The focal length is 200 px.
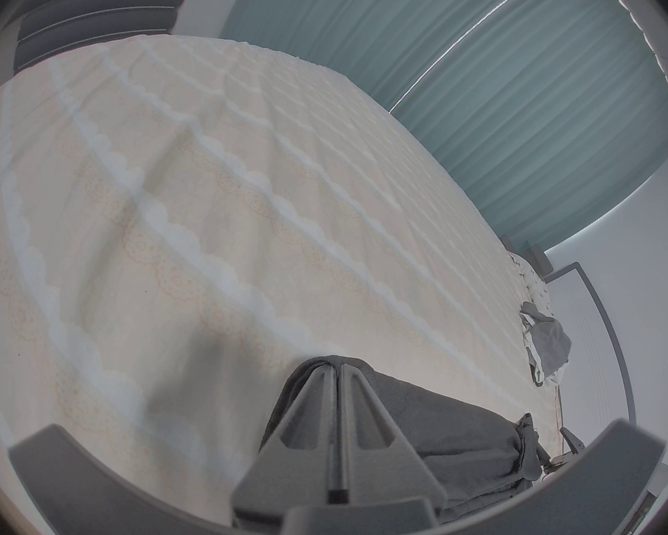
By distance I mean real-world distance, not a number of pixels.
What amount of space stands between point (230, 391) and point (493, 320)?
45.4 centimetres

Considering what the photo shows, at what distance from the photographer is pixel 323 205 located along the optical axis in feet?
0.611

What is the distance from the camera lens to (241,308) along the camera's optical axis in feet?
0.344

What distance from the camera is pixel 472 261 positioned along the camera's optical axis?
1.350 ft

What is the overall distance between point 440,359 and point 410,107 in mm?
1555

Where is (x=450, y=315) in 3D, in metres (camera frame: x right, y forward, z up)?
(0.150, 0.236, -0.062)

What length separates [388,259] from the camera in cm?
20.7

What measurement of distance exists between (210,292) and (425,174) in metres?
0.617

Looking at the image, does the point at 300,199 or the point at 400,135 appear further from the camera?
the point at 400,135

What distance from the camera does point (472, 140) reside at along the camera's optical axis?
3.551 ft

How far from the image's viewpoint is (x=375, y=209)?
0.789ft

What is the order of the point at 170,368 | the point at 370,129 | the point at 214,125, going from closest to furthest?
the point at 170,368 < the point at 214,125 < the point at 370,129

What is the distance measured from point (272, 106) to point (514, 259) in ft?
5.243

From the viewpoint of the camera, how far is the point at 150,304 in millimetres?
77

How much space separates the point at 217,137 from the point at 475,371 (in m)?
0.392

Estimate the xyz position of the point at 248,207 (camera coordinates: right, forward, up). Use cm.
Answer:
(-6.1, 13.6, 4.3)

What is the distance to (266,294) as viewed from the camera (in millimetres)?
117

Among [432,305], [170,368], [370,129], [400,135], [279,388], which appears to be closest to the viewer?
[170,368]

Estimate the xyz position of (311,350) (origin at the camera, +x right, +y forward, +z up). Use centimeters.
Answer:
(-1.4, 11.7, -5.0)

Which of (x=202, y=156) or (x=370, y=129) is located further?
(x=370, y=129)

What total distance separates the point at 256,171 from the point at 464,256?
16.34 inches

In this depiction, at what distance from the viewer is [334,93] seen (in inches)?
18.64

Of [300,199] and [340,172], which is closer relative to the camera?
[300,199]
